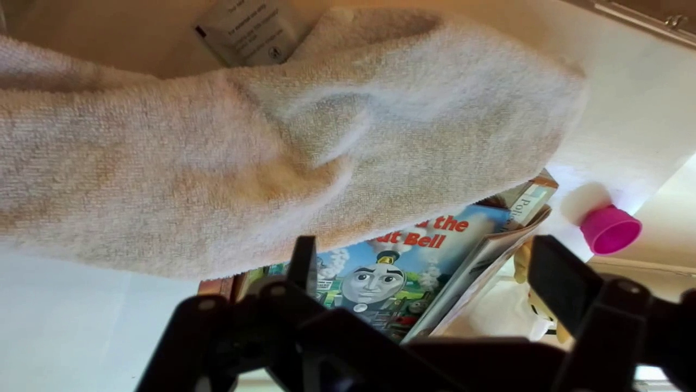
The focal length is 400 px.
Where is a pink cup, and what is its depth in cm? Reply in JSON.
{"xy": [610, 227], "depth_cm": 45.0}
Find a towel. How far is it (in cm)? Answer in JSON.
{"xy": [170, 176], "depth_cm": 20.6}
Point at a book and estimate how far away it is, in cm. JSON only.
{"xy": [383, 276], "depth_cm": 39.0}
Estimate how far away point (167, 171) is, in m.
0.205
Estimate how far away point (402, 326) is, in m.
0.457
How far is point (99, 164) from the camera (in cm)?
18.7
